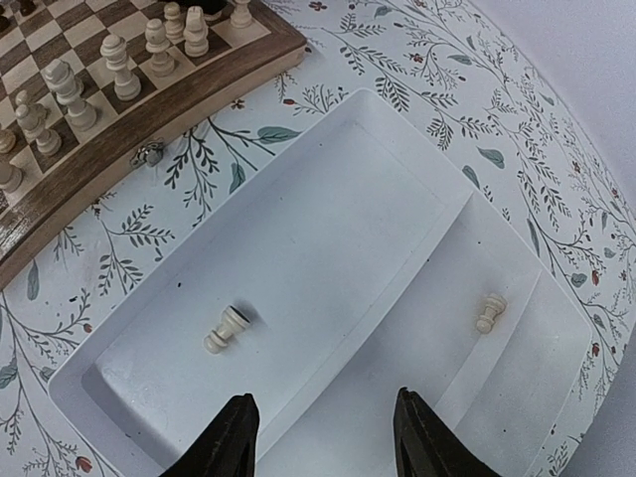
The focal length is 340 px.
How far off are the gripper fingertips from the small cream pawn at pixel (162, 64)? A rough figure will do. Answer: Approx. 8 inches.
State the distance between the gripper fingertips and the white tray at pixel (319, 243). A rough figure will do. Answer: Approx. 5 inches.
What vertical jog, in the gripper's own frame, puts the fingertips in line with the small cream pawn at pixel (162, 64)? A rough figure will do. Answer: Up 4 inches.
